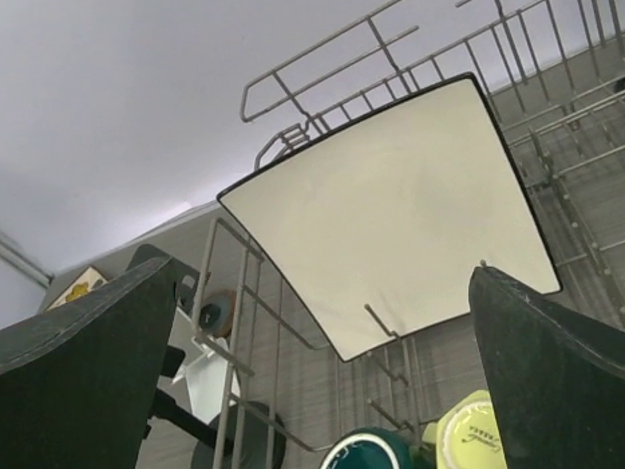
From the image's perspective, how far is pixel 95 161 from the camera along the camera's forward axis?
3.005 ft

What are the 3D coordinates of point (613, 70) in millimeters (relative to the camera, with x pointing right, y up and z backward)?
(379, 206, -634)

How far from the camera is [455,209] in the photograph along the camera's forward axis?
1.342 feet

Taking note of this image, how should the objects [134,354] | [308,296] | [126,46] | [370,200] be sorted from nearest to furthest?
[134,354] → [370,200] → [308,296] → [126,46]

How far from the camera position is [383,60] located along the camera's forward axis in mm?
754

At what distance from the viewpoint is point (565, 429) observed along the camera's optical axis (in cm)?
8.7

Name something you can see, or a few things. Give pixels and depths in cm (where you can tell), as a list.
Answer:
- white square plate [387,209]: 41.5 cm
- wire dish rack [340,62]
- yellow cup [478,464]: 28.4 cm

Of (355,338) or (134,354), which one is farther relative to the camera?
(355,338)

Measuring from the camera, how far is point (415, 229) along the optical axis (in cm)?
42.4

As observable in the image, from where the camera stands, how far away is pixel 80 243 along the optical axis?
3.517 feet

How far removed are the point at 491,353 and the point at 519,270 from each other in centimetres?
33.4

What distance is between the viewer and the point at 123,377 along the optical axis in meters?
0.116

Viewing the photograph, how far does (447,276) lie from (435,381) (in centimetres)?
11.3

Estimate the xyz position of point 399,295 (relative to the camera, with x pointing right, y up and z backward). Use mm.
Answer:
(77, -54, -465)

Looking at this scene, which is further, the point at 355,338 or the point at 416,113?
the point at 355,338

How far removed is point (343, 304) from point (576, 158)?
1.045 feet

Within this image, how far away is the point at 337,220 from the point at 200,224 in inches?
21.05

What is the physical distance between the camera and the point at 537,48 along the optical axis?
718 millimetres
